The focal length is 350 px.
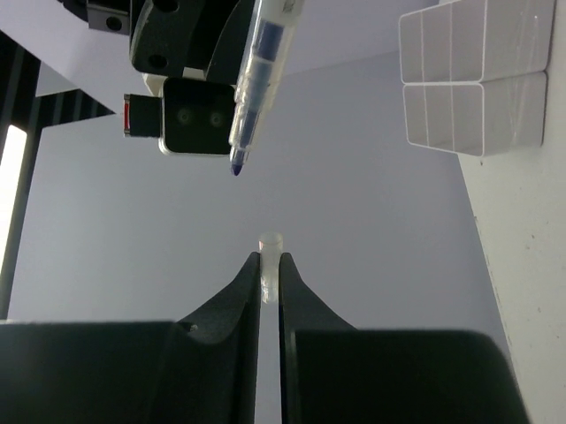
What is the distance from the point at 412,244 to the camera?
2.461 feet

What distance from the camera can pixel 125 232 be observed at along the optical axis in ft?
3.042

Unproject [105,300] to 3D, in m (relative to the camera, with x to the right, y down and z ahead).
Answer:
(-0.470, 0.222, 0.880)

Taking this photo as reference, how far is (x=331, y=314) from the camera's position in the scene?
7.8cm

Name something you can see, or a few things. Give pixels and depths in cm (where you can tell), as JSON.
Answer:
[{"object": "container", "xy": [473, 75], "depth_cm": 43.3}, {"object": "small clear cap", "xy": [271, 243]}]

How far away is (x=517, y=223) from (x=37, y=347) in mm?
616

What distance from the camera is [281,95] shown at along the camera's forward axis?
951 mm

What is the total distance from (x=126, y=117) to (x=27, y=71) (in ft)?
9.644

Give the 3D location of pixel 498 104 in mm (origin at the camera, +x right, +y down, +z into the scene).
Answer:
(253, -133, 411)

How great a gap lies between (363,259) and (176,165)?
0.565 meters

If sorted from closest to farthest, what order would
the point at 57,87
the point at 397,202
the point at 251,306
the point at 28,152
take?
the point at 251,306
the point at 397,202
the point at 57,87
the point at 28,152

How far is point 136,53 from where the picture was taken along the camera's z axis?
0.449 feet

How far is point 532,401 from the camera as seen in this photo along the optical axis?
561mm

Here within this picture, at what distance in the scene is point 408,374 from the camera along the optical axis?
32mm

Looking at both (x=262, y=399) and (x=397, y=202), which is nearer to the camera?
(x=262, y=399)

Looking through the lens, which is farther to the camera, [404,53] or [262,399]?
[404,53]

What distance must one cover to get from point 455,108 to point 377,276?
0.398 metres

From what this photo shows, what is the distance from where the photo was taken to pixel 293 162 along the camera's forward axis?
0.878 meters
